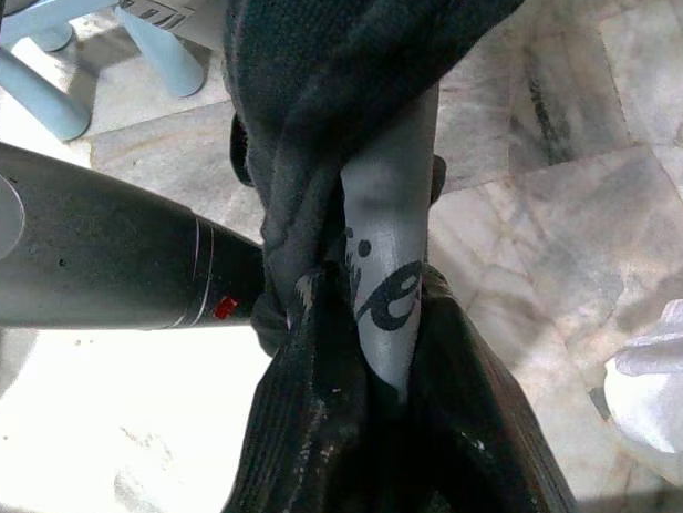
[request] Distance to the spot at (127,59) exceeds distance to the spot at (632,109) by how much in cm?
[reply] 14
[request] farther from camera: the spot at (103,145) or the spot at (678,304)?
[reply] spot at (103,145)
[request] What depth does the camera see the spot at (93,195) at in cm?
[reply] 22
[request] If you measured straight from the spot at (487,191) to the spot at (632,109) with a ruler, what would you get in cm?
[reply] 33
